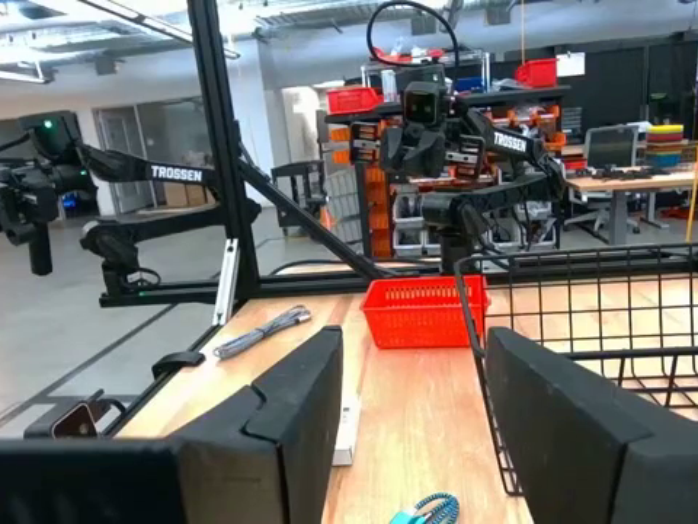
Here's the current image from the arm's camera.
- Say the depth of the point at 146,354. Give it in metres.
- 2.661m
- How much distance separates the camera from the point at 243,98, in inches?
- 193.3in
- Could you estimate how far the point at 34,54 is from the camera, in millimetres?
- 4718mm
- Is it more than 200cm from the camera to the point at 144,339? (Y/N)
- Y
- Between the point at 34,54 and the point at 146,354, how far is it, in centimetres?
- 381.4cm
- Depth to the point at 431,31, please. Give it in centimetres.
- 454.7cm
